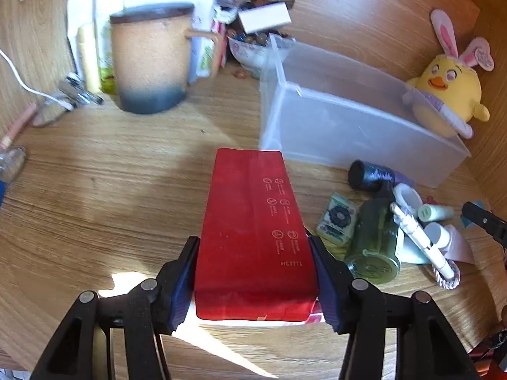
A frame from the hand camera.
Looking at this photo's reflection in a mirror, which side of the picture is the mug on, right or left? right
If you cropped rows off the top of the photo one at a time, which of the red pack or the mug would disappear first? the mug
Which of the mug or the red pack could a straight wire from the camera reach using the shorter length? the red pack
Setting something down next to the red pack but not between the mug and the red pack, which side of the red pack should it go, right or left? right
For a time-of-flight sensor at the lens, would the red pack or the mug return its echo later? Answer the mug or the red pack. the mug
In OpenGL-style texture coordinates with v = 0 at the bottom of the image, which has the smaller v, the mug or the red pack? the red pack
